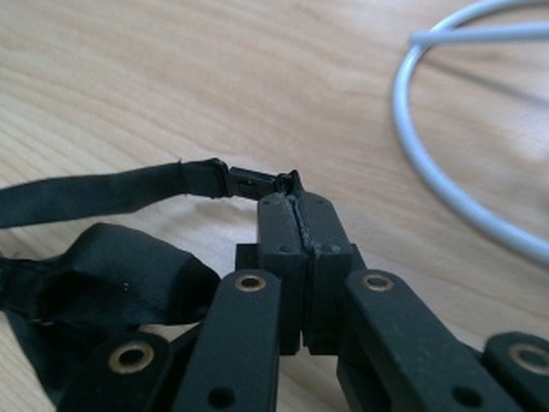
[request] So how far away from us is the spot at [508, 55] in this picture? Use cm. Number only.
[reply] 15.0
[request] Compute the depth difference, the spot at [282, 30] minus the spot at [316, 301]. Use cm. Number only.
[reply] 10.1
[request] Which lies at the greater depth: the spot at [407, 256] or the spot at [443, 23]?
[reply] spot at [443, 23]
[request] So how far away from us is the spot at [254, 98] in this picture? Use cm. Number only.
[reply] 15.4
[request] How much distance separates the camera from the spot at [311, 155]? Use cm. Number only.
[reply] 13.5
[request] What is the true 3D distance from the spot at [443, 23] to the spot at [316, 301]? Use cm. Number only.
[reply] 14.3
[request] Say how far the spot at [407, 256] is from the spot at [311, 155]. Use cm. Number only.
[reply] 4.8
